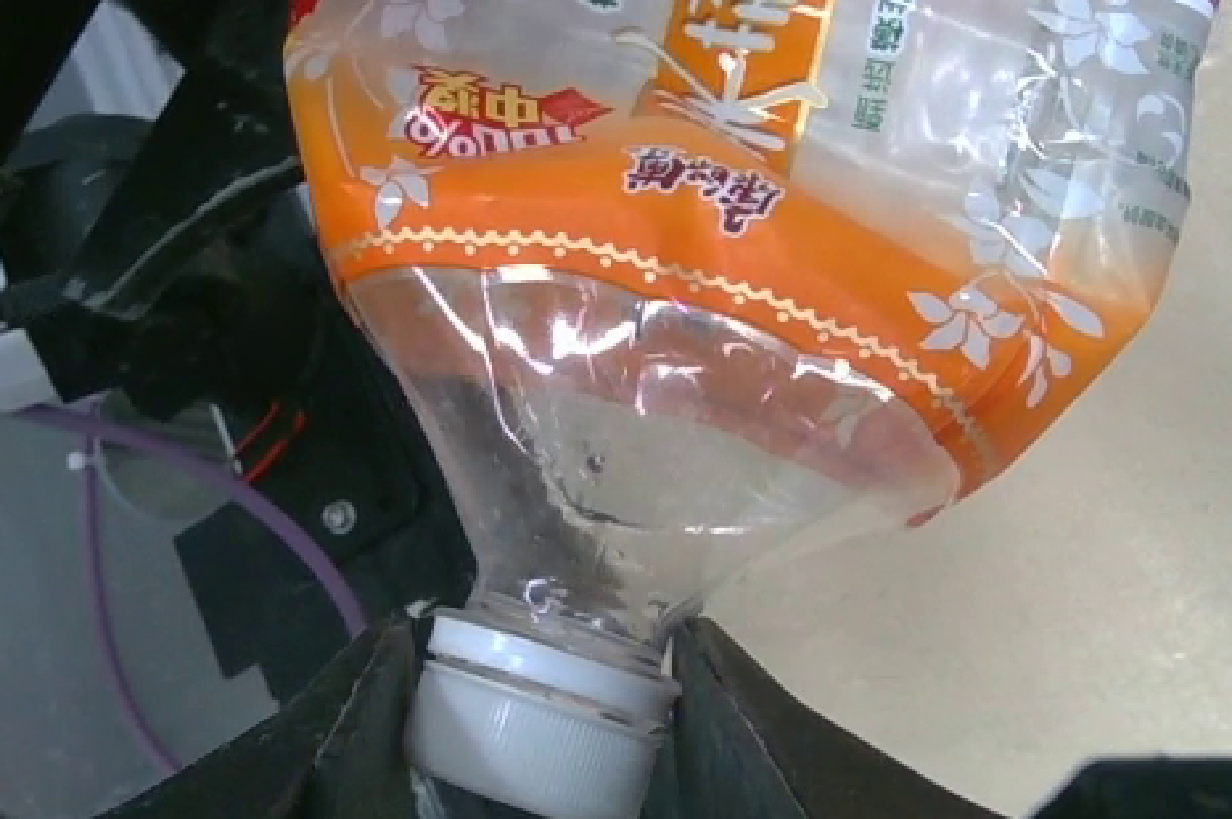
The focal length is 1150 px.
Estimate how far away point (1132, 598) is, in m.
0.354
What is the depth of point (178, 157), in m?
0.219
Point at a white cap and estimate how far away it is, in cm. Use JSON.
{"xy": [538, 722], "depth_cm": 12.2}
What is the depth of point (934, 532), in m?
0.381
